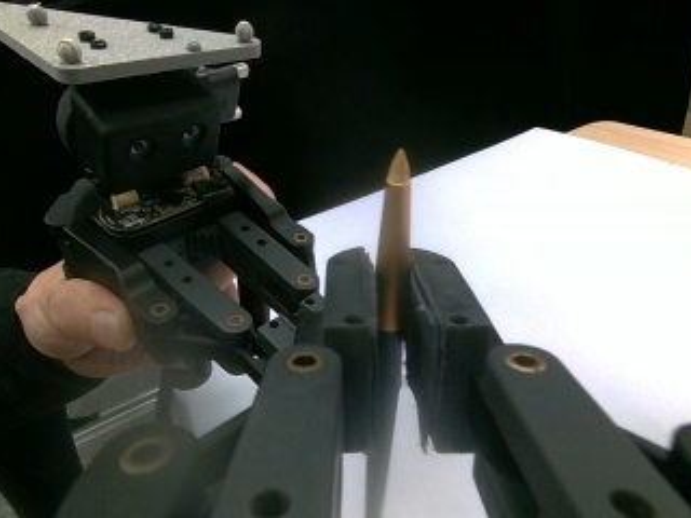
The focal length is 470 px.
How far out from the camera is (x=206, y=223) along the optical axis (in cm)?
17.3

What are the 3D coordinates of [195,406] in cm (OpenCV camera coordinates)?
(-10.8, 10.6, 33.5)

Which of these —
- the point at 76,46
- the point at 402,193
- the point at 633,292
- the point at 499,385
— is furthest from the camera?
the point at 633,292

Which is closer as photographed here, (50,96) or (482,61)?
(50,96)

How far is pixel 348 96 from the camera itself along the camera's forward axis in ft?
2.904

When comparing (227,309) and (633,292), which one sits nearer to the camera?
(227,309)

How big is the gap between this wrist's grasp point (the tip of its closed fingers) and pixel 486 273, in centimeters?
29.5

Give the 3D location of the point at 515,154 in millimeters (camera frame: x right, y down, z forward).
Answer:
(205, -126, 565)

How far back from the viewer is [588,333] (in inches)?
12.03

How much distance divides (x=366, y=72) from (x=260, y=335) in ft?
2.724

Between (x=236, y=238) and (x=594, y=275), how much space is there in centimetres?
29.2

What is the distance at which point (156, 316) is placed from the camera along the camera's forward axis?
0.136 meters

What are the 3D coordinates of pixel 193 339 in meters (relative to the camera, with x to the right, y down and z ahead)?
(-0.045, 0.024, 0.138)

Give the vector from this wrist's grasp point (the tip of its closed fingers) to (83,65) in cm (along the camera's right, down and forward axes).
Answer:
(-7.7, -5.9, 0.8)

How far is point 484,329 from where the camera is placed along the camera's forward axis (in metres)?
0.075

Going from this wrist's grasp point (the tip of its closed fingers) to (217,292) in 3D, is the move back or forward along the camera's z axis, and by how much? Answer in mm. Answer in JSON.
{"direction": "forward", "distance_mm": 33}

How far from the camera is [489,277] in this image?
0.382 meters

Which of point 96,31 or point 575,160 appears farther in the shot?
point 575,160

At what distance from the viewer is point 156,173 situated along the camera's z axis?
16.5 cm

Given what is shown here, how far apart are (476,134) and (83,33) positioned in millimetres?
973

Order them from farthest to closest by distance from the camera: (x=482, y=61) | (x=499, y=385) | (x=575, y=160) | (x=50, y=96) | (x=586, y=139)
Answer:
(x=482, y=61)
(x=50, y=96)
(x=586, y=139)
(x=575, y=160)
(x=499, y=385)

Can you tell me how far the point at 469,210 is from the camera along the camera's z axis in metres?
0.479

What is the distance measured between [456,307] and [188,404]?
305 millimetres

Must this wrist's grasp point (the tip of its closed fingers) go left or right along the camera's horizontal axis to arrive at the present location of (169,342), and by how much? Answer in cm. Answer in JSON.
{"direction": "left", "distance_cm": 6.0}

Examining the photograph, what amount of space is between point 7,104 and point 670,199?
903mm

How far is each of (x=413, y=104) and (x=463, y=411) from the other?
926 mm

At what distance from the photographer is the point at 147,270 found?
5.84 inches
